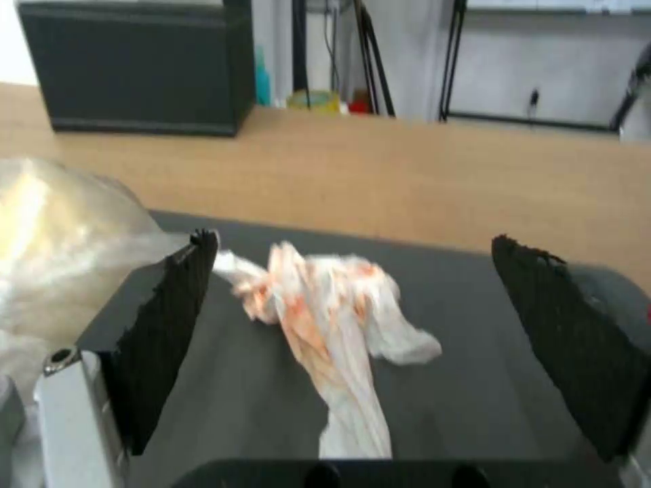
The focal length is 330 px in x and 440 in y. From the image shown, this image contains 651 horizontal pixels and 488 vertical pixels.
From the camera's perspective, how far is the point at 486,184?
12.09 inches

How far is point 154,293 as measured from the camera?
82 mm

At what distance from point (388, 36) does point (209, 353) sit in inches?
101.29

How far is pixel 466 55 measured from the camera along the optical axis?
7.967 feet

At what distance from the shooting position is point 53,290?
0.389 ft

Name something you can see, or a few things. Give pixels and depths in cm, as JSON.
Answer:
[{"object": "crumpled white tissue stained orange-red", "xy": [332, 318], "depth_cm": 13.8}]

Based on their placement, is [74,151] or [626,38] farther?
[626,38]

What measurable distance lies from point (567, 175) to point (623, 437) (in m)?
0.323

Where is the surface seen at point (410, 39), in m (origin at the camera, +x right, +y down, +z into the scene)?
(0.603, -1.107, 2.373)

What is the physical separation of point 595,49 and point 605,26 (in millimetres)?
110

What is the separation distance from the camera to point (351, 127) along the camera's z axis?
0.412 meters

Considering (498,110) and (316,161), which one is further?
(498,110)

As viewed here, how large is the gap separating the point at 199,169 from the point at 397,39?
2421 millimetres

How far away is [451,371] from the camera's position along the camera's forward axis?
151 millimetres

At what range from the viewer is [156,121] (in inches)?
14.18

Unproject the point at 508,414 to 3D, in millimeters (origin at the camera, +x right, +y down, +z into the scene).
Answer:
(75, 53, 137)

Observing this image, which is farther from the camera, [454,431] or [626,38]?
[626,38]

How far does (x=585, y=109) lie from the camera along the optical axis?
248.0cm
